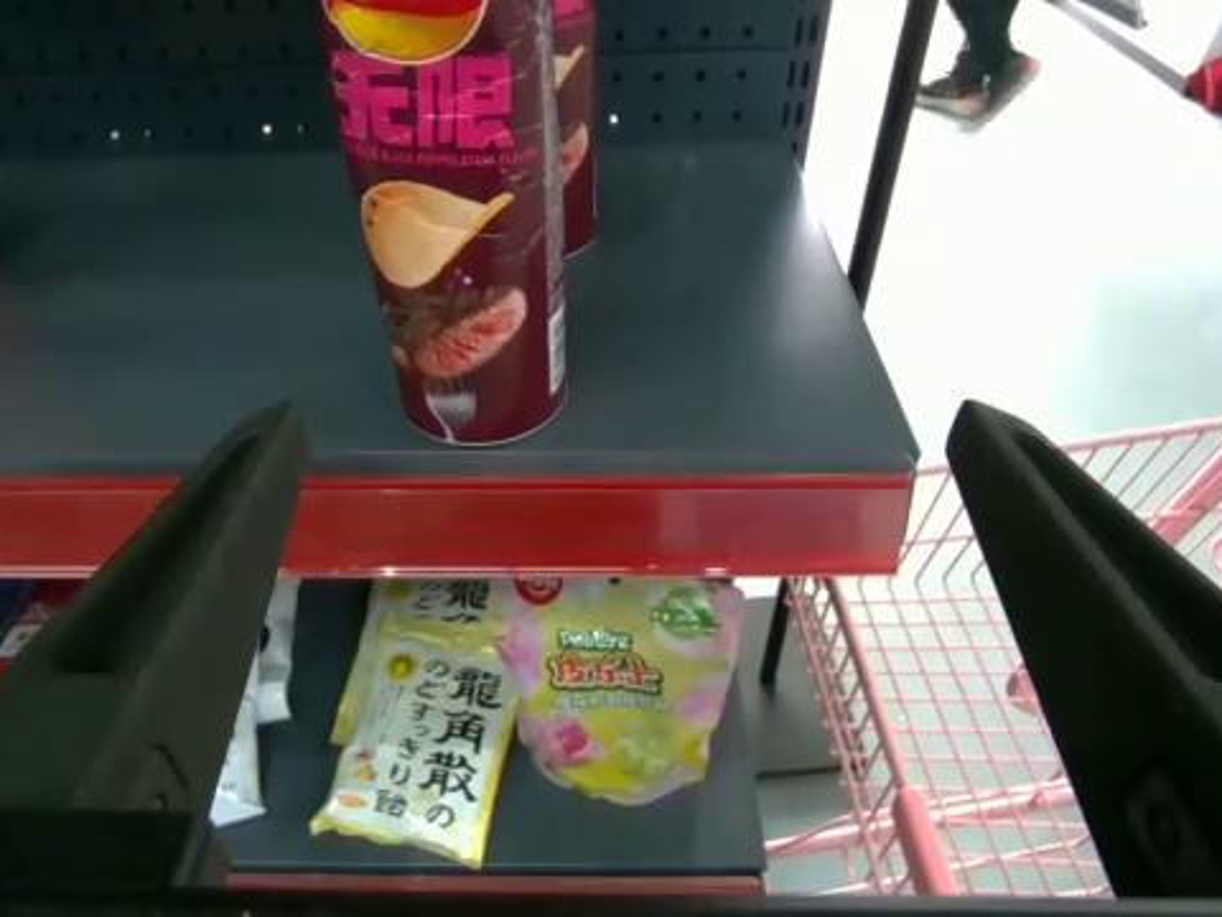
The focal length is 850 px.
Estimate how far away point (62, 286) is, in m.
0.426
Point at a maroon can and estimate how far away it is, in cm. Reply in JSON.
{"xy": [441, 62], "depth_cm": 22.2}
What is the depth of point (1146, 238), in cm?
231.2
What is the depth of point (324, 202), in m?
0.489
